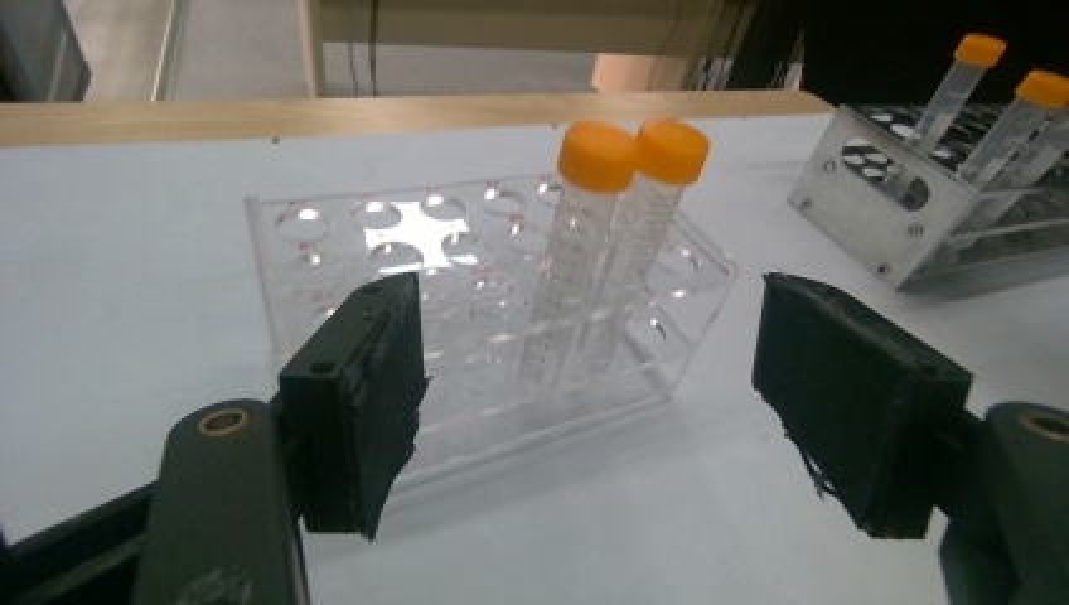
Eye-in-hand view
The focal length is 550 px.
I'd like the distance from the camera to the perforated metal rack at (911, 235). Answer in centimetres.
32.0 centimetres
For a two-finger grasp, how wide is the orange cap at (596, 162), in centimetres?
1.9 centimetres
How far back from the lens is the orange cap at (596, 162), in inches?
5.5 inches
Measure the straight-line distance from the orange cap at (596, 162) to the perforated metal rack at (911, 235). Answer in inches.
10.8 inches
